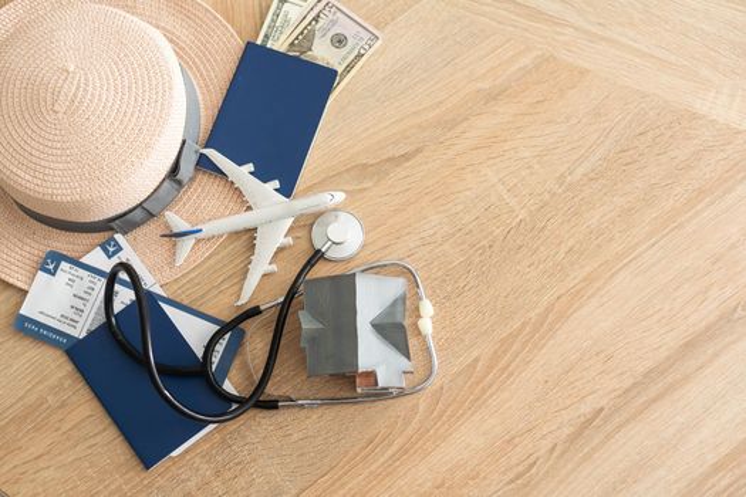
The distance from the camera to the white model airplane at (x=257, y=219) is 97.8 cm.
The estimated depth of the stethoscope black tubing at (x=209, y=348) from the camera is 94.2 cm.
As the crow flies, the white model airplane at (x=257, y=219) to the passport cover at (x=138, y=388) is 18.6 cm.
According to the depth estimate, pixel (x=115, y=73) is 91.7 cm from the camera.
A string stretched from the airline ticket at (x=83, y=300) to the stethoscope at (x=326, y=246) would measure 22.6 cm.
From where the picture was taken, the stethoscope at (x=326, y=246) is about 97.5 cm away.
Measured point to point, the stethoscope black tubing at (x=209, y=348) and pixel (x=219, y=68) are 26.5 cm apart.
